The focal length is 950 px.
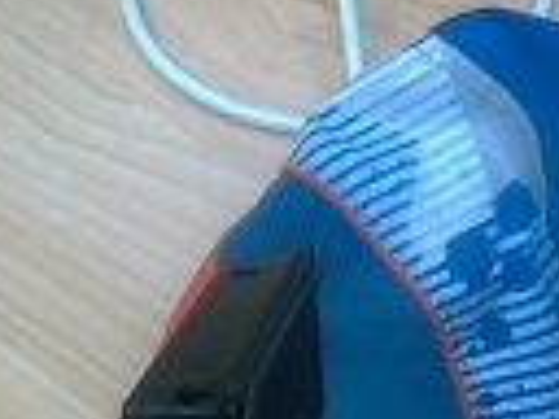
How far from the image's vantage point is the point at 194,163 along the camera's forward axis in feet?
0.910

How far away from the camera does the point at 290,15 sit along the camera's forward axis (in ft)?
1.003

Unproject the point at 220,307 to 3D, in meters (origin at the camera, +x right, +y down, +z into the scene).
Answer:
(-0.005, 0.010, 0.094)

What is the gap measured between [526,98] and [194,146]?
110 mm

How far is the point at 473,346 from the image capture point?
8.13 inches

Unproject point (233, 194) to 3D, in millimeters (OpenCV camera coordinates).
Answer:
(-11, -4, 271)

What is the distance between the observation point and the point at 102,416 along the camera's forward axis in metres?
0.238

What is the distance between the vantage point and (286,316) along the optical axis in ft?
0.300

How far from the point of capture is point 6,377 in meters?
0.246

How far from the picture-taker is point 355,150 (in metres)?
0.210

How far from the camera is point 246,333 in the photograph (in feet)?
0.285

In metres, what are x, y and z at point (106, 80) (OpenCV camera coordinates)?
(-0.049, -0.037, 0.296)

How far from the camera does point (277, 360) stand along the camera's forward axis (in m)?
0.085

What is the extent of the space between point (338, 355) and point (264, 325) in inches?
4.77
